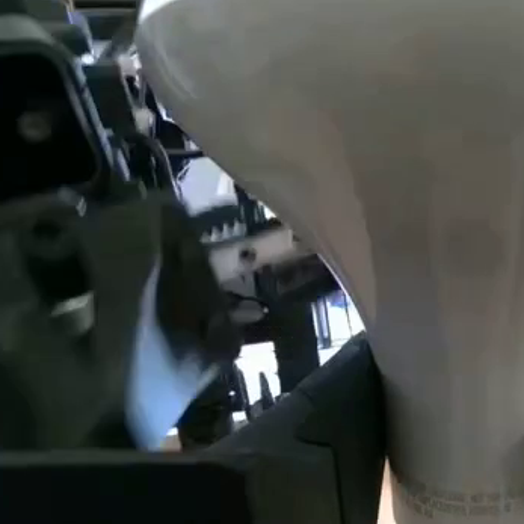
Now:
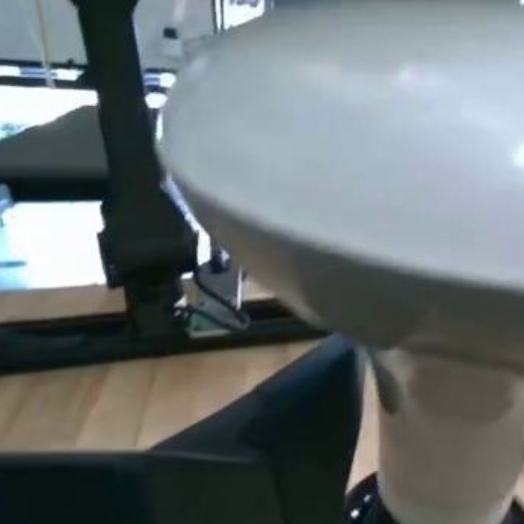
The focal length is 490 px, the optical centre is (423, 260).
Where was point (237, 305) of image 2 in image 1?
hidden
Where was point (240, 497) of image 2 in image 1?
on the gripper
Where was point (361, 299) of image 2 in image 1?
moved
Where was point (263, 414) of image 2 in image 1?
on the gripper
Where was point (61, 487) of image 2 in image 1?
on the gripper
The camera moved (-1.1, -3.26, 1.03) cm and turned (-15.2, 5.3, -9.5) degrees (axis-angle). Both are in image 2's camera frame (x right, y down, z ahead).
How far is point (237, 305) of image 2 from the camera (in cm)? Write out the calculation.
Match in image 1: hidden, so can't triangulate
Estimated depth ≈ 56.8 cm
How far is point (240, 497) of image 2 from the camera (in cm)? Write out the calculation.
Match in image 1: it moves with the camera, so can't triangulate
Estimated depth ≈ 4.9 cm
